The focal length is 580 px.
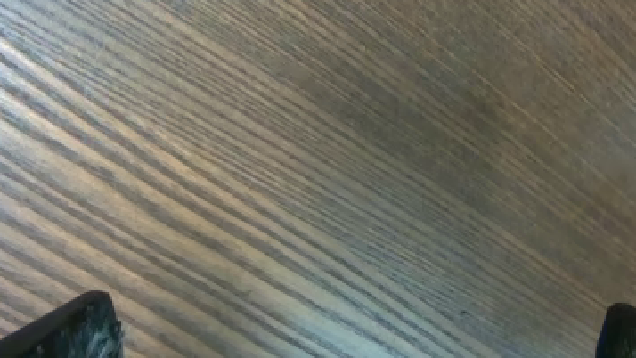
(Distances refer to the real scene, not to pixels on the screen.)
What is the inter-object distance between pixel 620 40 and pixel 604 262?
0.271 ft

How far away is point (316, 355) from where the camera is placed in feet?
0.664

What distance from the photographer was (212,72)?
6.12 inches

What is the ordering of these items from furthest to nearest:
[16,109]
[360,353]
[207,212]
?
[360,353]
[207,212]
[16,109]

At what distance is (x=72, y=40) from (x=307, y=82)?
61 mm

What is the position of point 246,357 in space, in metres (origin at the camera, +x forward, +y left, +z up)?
(0.198, 0.023, -0.058)

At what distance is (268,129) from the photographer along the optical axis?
16.5 cm

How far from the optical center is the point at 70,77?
15.1 cm

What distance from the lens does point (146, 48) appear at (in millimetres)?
151

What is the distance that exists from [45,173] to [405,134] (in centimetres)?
10.0

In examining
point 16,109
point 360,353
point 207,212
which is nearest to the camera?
point 16,109

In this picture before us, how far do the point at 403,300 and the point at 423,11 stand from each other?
0.317ft

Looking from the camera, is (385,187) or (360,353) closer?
(385,187)

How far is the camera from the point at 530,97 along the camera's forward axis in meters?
0.172

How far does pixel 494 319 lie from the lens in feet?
0.682

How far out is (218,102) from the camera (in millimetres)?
159

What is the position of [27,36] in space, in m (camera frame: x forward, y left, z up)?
(0.145, 0.071, 0.035)

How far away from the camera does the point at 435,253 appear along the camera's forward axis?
0.192 m

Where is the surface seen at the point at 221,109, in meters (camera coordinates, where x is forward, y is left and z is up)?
(0.160, 0.026, 0.019)

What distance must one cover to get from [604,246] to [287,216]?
0.115 metres

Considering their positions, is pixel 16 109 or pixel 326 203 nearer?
pixel 16 109

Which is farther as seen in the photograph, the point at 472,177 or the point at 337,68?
the point at 472,177

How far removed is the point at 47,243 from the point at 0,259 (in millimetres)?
13
